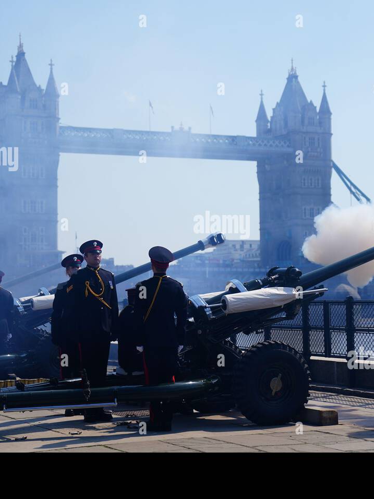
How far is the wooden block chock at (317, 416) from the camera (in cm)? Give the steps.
Endpoints: (297, 418), (338, 420)
True span: about 37.3 cm
Apparent span = sqrt((338 - 297)^2 + (420 - 418)^2) = 41 px
Focal length: about 850 px
Depth = focal length * true span / apparent span = 850 * 37.3 / 41 = 773.3 cm
